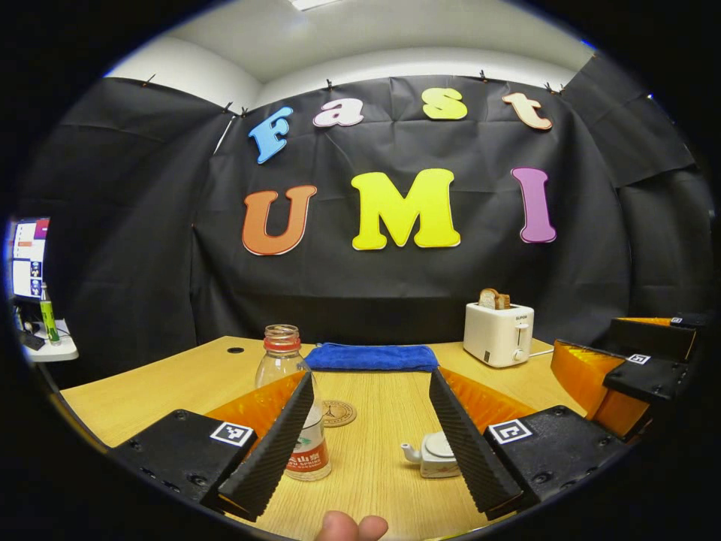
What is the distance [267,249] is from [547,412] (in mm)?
855

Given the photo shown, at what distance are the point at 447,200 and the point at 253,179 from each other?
0.762 meters

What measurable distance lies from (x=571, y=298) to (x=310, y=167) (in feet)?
3.536

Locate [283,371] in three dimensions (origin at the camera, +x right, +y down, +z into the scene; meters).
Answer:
(-0.060, 0.087, 0.162)

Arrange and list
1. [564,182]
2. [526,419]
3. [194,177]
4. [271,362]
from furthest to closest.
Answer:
1. [194,177]
2. [564,182]
3. [271,362]
4. [526,419]

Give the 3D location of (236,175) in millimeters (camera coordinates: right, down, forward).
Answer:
(-542, -463, 861)

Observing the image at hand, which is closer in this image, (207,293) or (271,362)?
(271,362)

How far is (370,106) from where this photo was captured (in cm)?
80.5

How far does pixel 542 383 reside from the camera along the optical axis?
1.077ft

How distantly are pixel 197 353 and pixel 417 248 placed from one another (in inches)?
29.14

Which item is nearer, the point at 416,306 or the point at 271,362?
the point at 271,362

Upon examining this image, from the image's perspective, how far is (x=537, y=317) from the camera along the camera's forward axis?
63.2 cm

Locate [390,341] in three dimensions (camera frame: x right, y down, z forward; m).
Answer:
(0.088, 0.245, 0.697)

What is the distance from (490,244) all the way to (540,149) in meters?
0.540

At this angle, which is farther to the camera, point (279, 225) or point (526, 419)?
point (279, 225)

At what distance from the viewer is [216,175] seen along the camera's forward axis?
2.786 feet

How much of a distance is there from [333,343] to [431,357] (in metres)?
0.291

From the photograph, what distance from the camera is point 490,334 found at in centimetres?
47.2

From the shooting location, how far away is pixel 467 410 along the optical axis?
84mm

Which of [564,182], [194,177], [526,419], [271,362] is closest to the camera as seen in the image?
[526,419]

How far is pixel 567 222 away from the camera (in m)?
0.591

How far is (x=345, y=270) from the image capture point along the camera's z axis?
2.372 feet

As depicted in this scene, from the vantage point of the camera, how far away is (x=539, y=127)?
0.609 m
